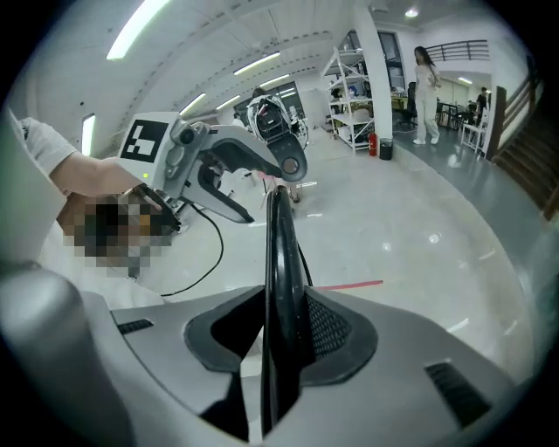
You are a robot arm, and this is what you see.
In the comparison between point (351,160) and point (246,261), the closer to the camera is point (246,261).
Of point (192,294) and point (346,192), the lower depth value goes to point (192,294).
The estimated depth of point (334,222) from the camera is 1.3 m.
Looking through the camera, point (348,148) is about 2.6 m away.
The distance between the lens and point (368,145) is 2.1 m.
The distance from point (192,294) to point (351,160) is 3.2 m.
